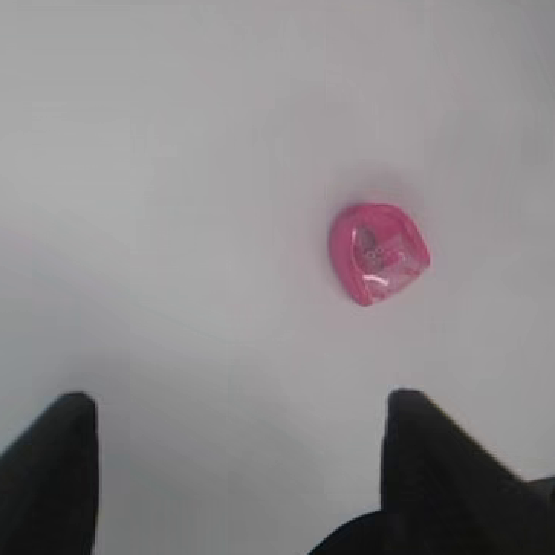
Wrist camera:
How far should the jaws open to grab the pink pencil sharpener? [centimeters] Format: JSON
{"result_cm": 3.8}
